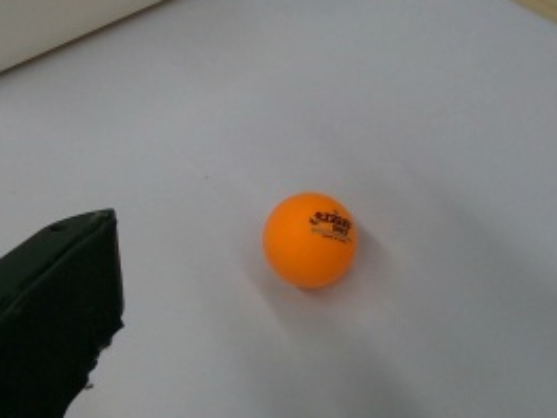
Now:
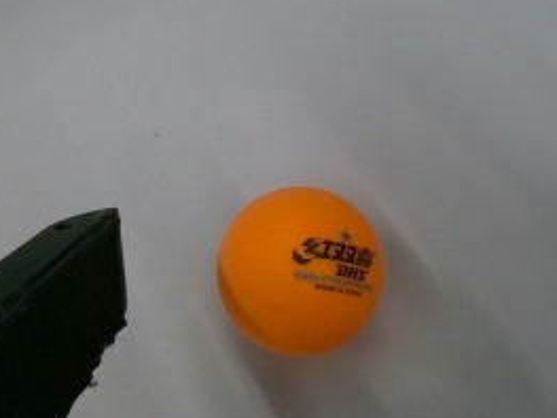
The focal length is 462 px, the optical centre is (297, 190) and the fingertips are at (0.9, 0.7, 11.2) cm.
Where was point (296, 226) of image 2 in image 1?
[309, 207]
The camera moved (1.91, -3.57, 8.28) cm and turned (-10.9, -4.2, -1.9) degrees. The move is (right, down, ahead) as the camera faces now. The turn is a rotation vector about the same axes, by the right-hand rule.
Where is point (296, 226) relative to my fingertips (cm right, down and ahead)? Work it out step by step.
In image 1: (309, 207)
Lens distortion: small
Without the rotation = (309, 207) rotated by (10.9, 4.2, 1.9) degrees = (344, 119)
Disparity in y = 119 - 226 = -107 px
Pixels from centre = 119 - 190 = -71 px
Depth = (focal length * move down - pixels from centre * move ahead) / disparity = (462 * (-3.57) - (-71) * 8.28) / (-107) = (-1649.34 - (-587.88)) / (-107) = -1061.46 / (-107) = 9.9 cm
Right of the camera = (x - centre x) * depth / focal length = (296 - 297) * 9.9 / 462 = 0.0 cm
Down from the camera = (y - centre y) * depth / focal length = (226 - 190) * 9.9 / 462 = 0.8 cm
From the fingertips = (right, down, depth) - fingertips = (0.0, 0.8, 9.9) - (0.9, 0.7, 11.2) = (-0.9, 0.1, -1.3) cm
Between the fingers? yes
